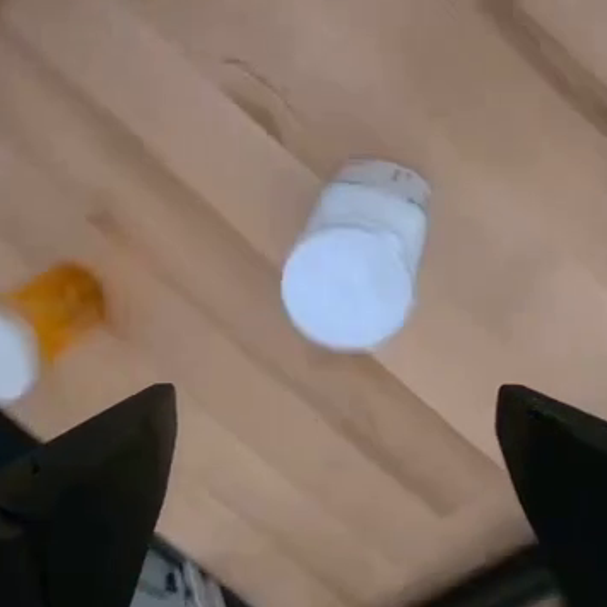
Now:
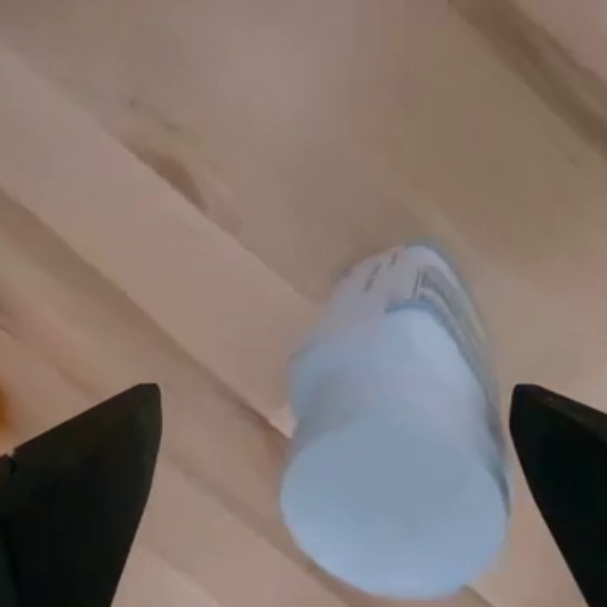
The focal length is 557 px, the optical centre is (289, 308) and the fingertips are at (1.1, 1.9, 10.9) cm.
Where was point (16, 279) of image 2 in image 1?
[126, 198]
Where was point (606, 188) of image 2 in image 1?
[568, 127]
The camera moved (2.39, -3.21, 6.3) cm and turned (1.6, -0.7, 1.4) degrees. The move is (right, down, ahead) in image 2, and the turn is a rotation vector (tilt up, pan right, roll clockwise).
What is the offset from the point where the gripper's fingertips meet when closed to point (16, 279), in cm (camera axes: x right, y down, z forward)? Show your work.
Match in image 1: (126, 198)
Lens distortion: small
Corrected for the turn = (126, 198) rotated by (-1.6, 0.7, -1.4) degrees = (132, 218)
Disparity in x = 132 - 16 = 116 px
Pixels from centre = 132 - 289 = -157 px
Depth = (focal length × move right - pixels from centre × move ahead) / disparity = (557 × 2.39 - (-157) × 6.3) / 116 = (1331.23 - (-989.1)) / 116 = 2320.33 / 116 = 20.0 cm
Right of the camera = (x - centre x) × depth / focal length = (16 - 289) × 20.0 / 557 = -9.8 cm
Down from the camera = (y - centre y) × depth / focal length = (279 - 308) × 20.0 / 557 = -1.0 cm
From the fingertips = (right, down, depth) - fingertips = (-9.8, -1.0, 20.0) - (1.1, 1.9, 10.9) = (-10.9, -2.9, 9.1) cm
If I closed now, would that point be between the fingertips? no
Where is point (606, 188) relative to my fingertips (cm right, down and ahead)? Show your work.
Match in image 1: (568, 127)
Lens distortion: small
Corrected for the turn = (568, 127) rotated by (-1.6, 0.7, -1.4) degrees = (570, 136)
Disparity in y = 136 - 188 = -52 px
Pixels from centre = 136 - 308 = -172 px
Depth = (focal length × move down - pixels from centre × move ahead) / disparity = (557 × (-3.21) - (-172) × 6.3) / (-52) = (-1787.97 - (-1083.6)) / (-52) = -704.37 / (-52) = 13.5 cm
Right of the camera = (x - centre x) × depth / focal length = (606 - 289) × 13.5 / 557 = 7.7 cm
Down from the camera = (y - centre y) × depth / focal length = (188 - 308) × 13.5 / 557 = -2.9 cm
From the fingertips = (right, down, depth) - fingertips = (7.7, -2.9, 13.5) - (1.1, 1.9, 10.9) = (6.6, -4.8, 2.6) cm
If I closed now, would that point be between the fingertips? no
